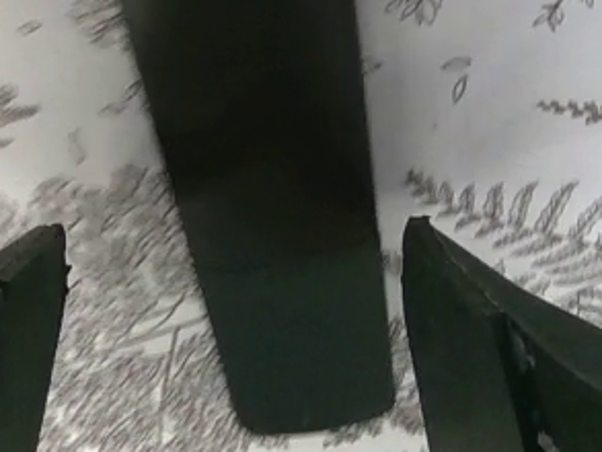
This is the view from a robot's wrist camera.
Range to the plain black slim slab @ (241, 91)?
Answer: 14 centimetres
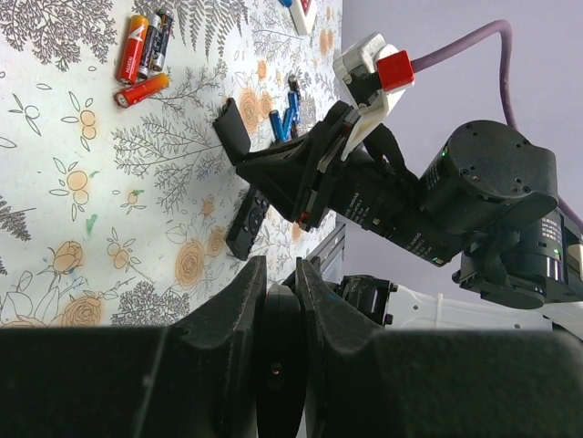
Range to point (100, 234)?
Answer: 22 centimetres
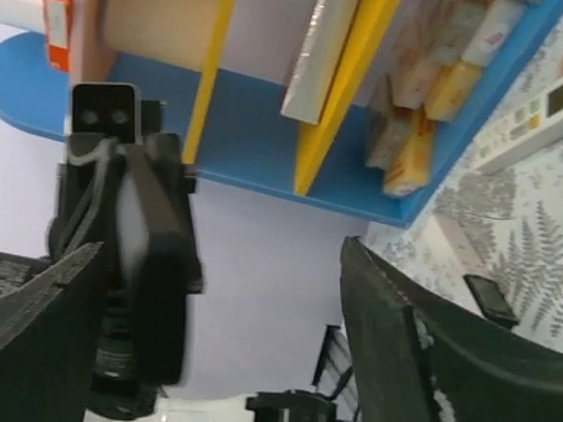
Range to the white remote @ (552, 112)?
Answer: 44 centimetres
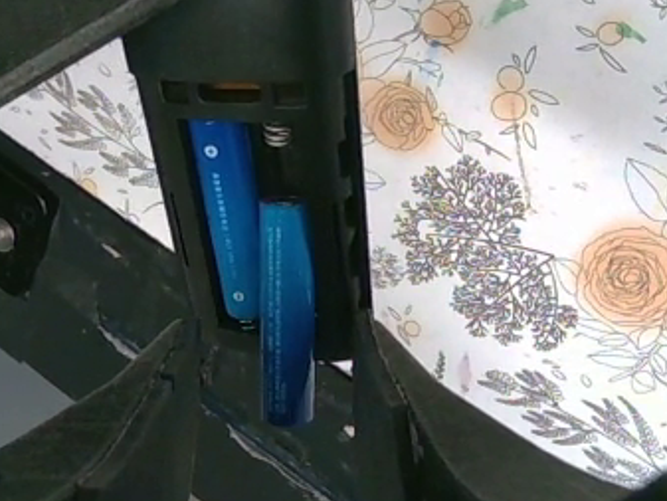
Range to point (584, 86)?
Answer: 28 centimetres
